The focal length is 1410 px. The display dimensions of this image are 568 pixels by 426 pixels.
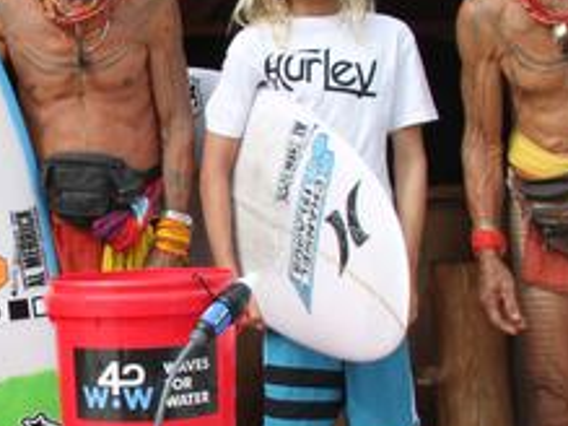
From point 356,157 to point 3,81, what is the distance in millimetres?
1027

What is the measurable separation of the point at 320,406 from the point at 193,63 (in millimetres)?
3739

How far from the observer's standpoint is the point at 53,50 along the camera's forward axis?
3.38m

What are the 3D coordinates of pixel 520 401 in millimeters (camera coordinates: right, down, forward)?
(1009, 815, 6295)

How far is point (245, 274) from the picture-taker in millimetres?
3107

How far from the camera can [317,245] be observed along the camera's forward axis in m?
2.95

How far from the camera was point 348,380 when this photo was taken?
3.09 metres

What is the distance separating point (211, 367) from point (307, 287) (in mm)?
532

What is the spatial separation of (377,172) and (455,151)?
4.60 metres

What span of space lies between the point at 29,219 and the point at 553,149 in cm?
126

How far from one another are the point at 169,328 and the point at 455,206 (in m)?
3.93

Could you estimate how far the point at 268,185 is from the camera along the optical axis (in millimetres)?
3026

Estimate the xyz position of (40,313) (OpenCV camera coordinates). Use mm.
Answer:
(-606, 250, 3468)

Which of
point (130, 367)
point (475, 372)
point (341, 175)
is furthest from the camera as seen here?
point (475, 372)

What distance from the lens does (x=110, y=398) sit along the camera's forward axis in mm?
2445

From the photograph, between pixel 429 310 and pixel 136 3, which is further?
pixel 429 310

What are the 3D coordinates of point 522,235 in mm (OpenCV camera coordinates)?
(533, 50, 3296)

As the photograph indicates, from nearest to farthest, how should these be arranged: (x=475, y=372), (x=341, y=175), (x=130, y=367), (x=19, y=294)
(x=130, y=367) → (x=341, y=175) → (x=19, y=294) → (x=475, y=372)

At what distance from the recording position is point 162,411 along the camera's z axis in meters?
2.34

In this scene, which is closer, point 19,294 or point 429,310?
point 19,294

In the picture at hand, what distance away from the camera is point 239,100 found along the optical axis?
3104 millimetres

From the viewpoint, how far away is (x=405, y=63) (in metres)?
3.16
